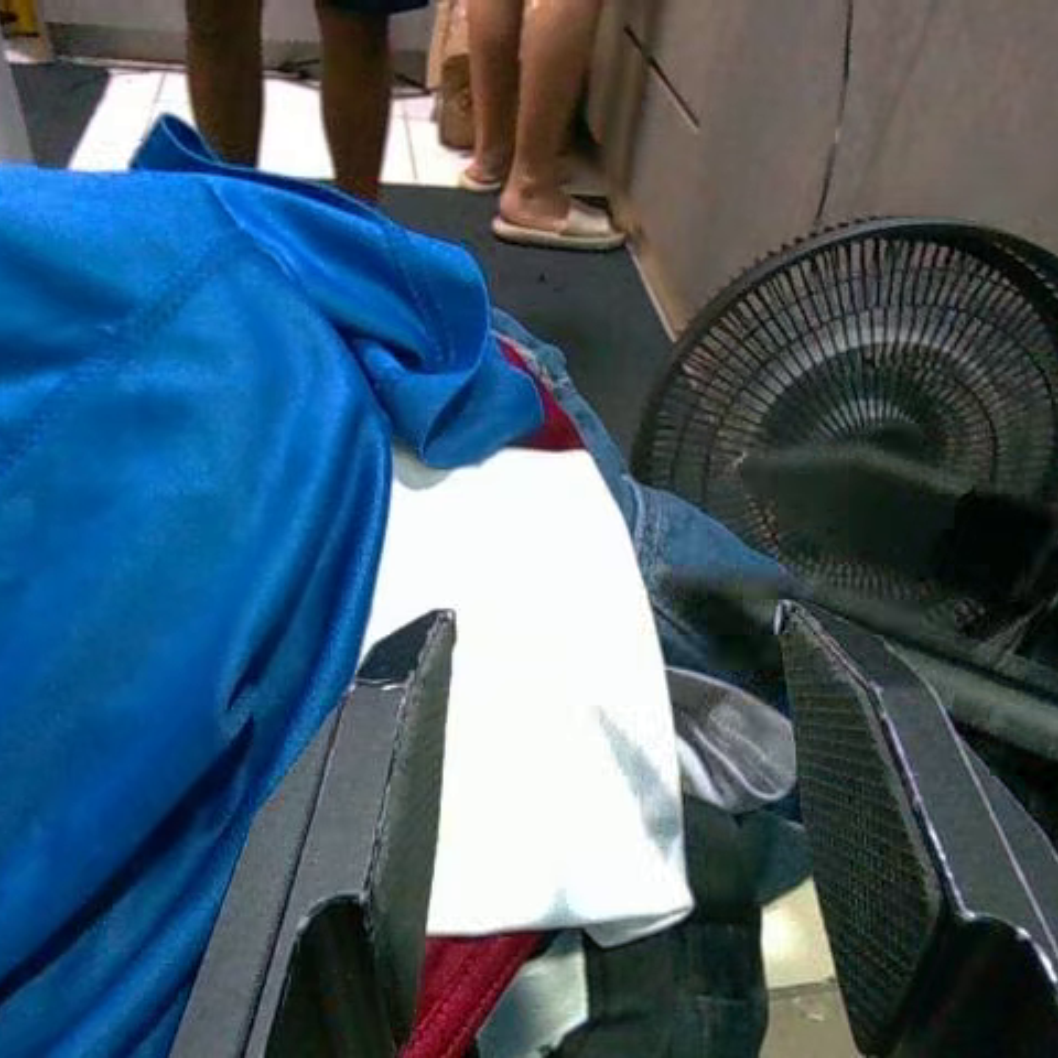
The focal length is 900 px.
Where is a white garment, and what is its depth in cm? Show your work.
Pixel: (527, 682)
Edge pixels: (469, 468), (574, 926)
Size in pixels = sqrt((574 - 469)^2 + (926 - 468)^2) = 470 px
True size: about 11.0 cm
Depth = focal length * true size / size in pixels = 900 * 11.0 / 470 = 21.1 cm
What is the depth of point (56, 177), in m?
0.19
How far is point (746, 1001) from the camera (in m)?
0.25
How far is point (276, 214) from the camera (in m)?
0.24
